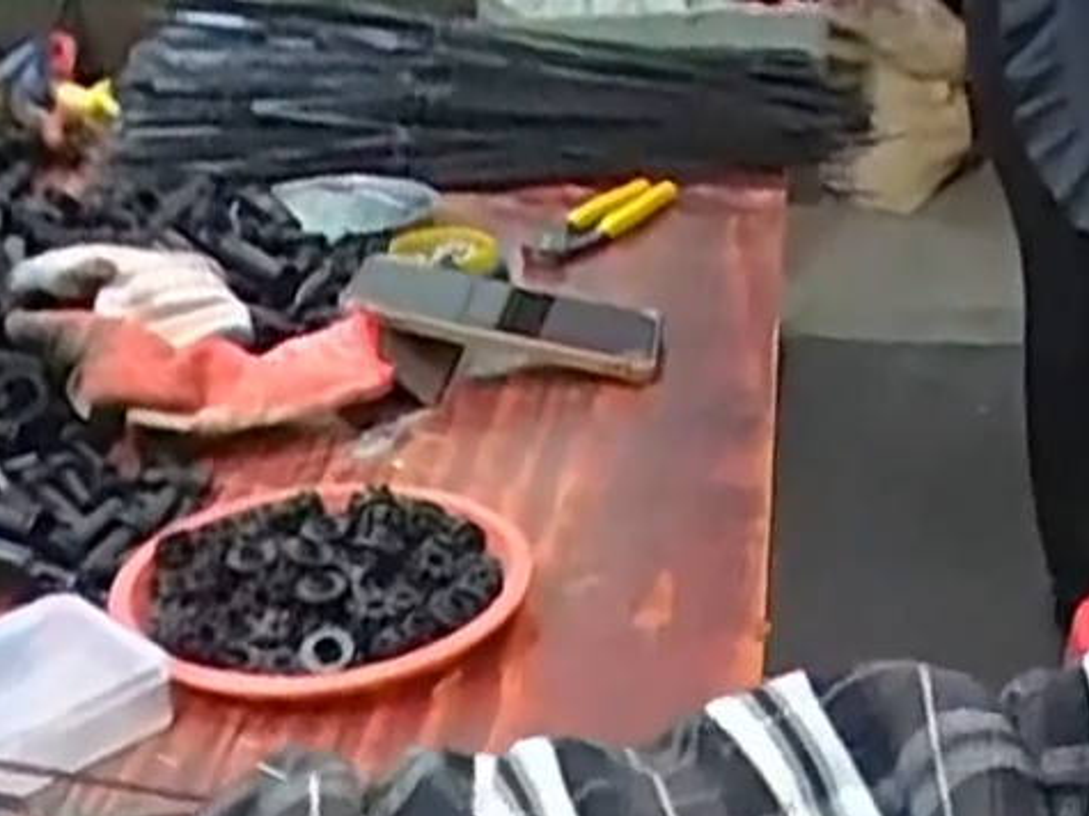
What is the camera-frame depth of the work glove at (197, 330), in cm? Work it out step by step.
Edge pixels: (6, 317), (395, 374)
True span across the view ~ 18.8 cm
Apparent span = sqrt((395 - 6)**2 + (374 - 317)**2) = 393 px
Focal length ~ 1660 px
Distance from the camera = focal length * true span / apparent span = 1660 * 18.8 / 393 = 79.4 cm
